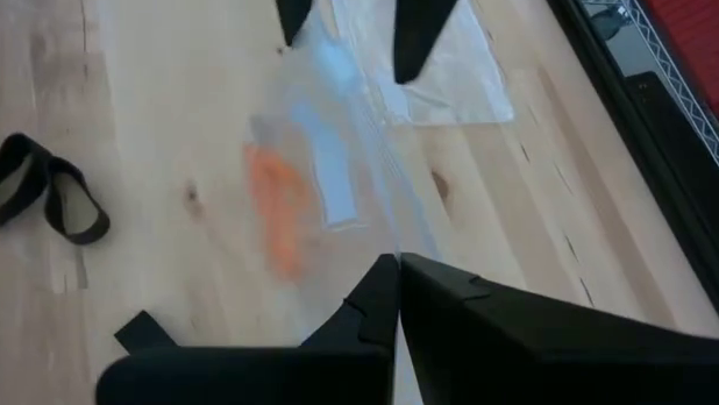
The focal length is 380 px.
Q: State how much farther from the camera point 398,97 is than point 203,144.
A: 6.0cm
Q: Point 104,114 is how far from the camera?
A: 25.5cm
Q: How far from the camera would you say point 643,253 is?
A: 33.9cm
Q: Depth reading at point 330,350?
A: 3.5cm
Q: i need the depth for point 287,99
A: 29.7cm
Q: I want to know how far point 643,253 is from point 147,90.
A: 43.6cm
